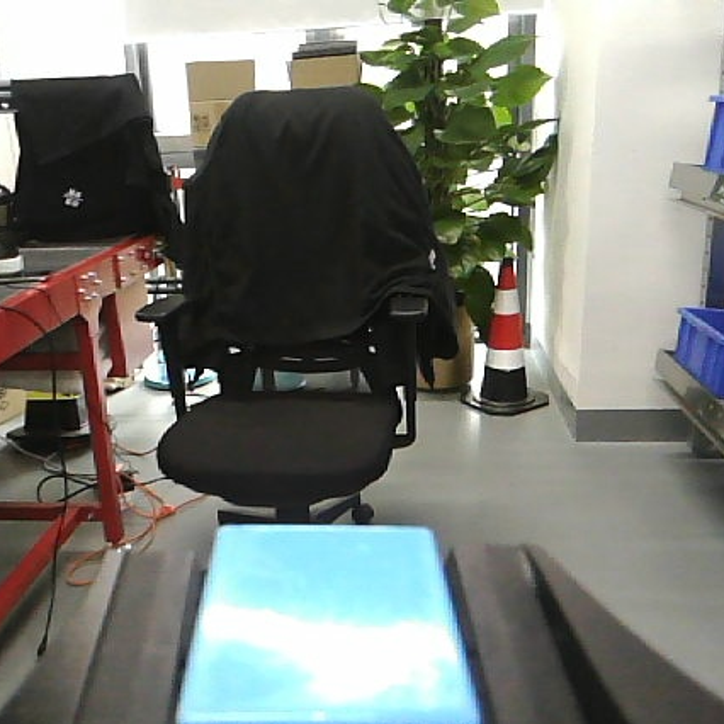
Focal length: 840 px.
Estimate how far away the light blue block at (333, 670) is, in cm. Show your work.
Actual size ≈ 2.8 cm
Edge pixels: (186, 670), (468, 670)
Apparent size = 468 − 186 = 282 px
Distance from the camera = focal length × actual size / apparent size = 840 × 2.8 / 282 = 8.3 cm
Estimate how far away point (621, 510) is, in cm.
222.8
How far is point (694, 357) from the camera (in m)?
2.17
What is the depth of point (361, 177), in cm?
188.5
